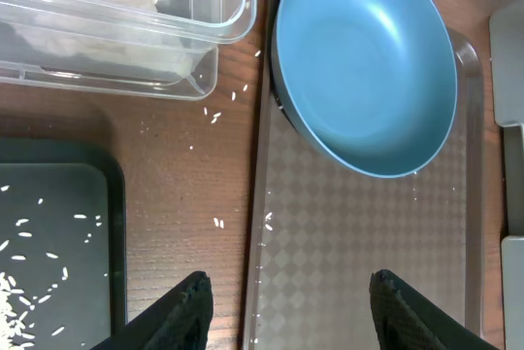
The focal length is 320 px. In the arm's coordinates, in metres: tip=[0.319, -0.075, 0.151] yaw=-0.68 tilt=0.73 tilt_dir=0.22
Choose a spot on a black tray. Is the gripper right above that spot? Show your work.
Black tray: at (63, 171)
Going straight down, the gripper lands at: (183, 236)
Offset right in the picture ~ -0.076 m
Offset up in the picture ~ 0.044 m
Picture right, in the arm's axes = (cos(yaw), sin(yaw)) = (cos(-0.68), sin(-0.68)) = (0.778, -0.629)
Picture up, in the arm's axes = (-sin(yaw), cos(yaw)) = (0.629, 0.778)
Move = offset right * picture right + offset up * picture up = -0.076 * (0.778, -0.629) + 0.044 * (0.629, 0.778) = (-0.031, 0.082) m
Target = tip + move = (0.319, -0.075) + (-0.031, 0.082) = (0.288, 0.007) m
Length of the move = sqrt((-0.031)**2 + 0.082**2) = 0.088 m
Lined up (within 0.02 m)? 0.088 >= 0.02, so no
